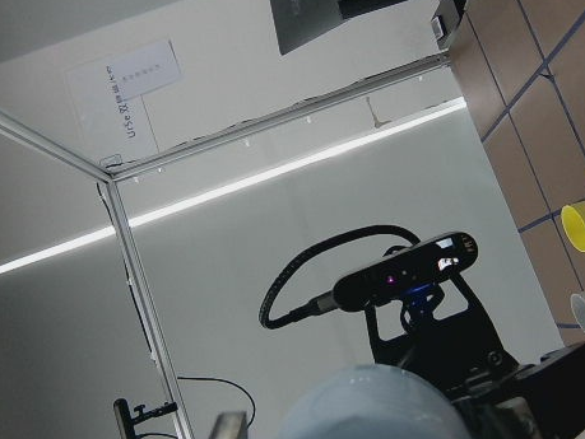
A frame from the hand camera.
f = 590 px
Query: What's the camera depth reading for the point at (23, 269)? Roughly is fine.
Result: I'd estimate 2.6 meters.
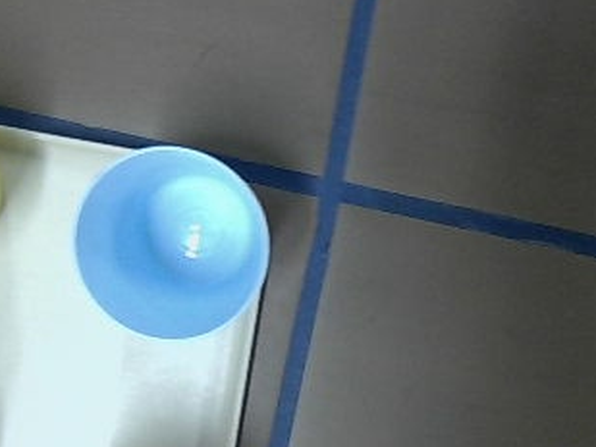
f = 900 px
Query: What's the camera depth reading for the point at (261, 347)? Roughly is fine.
Result: I'd estimate 0.4 meters.
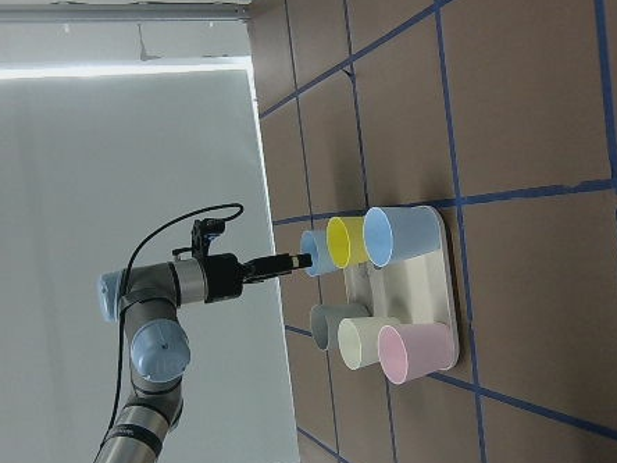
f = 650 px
Query: What's the camera depth reading for the point at (64, 91)? Roughly is fine.
Result: I'd estimate 2.2 meters.
